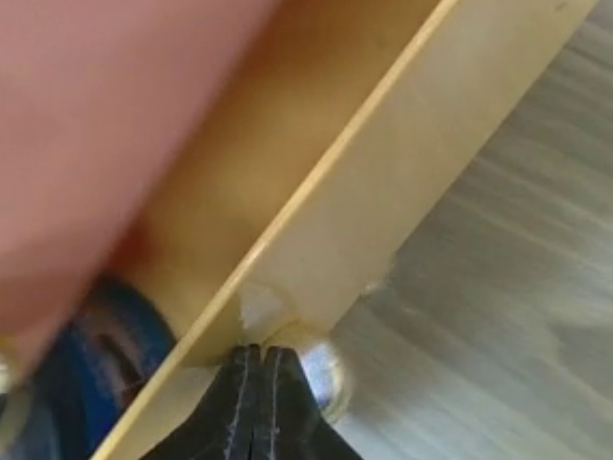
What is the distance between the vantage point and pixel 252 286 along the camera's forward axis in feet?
0.498

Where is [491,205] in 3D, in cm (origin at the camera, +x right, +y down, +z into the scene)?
(6.1, -0.8, 28.0)

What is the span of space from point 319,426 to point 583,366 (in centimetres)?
18.5

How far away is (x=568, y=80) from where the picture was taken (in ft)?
0.881

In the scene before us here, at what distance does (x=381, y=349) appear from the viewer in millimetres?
298

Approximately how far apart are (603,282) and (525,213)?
33mm

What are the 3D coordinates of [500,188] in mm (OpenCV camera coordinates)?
(63, -14, 279)

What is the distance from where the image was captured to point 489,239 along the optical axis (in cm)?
28.0

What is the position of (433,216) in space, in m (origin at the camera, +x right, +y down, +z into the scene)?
(0.043, -0.005, 0.289)

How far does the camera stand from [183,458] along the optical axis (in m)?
0.094

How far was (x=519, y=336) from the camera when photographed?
0.906 ft

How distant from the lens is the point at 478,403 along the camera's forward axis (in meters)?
0.283

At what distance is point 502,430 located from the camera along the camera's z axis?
0.279 metres

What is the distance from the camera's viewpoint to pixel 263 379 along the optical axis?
0.125 meters

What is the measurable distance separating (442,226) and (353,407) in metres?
0.072
